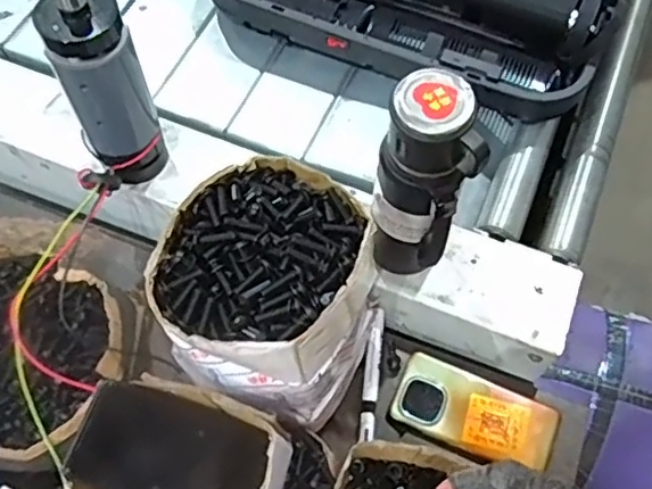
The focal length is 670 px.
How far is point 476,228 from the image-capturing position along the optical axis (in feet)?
2.398

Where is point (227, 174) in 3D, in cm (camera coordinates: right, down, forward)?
(-7.6, -5.4, 52.6)

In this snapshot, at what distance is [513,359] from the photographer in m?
0.708

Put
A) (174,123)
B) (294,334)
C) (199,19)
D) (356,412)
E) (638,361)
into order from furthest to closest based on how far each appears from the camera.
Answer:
(638,361) > (199,19) > (174,123) > (356,412) > (294,334)

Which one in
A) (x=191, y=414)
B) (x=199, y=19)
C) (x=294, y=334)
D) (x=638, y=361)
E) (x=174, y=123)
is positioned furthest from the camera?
(x=638, y=361)

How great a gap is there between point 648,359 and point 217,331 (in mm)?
839

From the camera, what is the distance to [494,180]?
765 mm

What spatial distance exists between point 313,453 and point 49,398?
0.833 feet

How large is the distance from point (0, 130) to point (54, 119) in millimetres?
60

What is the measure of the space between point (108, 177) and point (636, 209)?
1.254 metres

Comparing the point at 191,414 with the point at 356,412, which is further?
the point at 356,412

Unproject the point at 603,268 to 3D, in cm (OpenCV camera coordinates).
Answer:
(61.4, 5.4, 145.7)

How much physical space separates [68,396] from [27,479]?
78 millimetres

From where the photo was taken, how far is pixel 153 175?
74.9 cm

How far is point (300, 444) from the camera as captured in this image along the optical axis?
1.970 ft

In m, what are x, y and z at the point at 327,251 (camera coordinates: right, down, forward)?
(0.001, 0.005, 0.490)

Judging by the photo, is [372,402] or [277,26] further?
[277,26]

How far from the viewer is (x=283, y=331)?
1.537 ft

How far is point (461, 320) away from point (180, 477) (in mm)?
306

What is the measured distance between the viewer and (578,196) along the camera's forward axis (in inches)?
29.20

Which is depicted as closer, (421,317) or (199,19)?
(421,317)

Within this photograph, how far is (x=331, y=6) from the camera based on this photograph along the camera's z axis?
81.6 centimetres

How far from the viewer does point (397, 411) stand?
0.681 meters
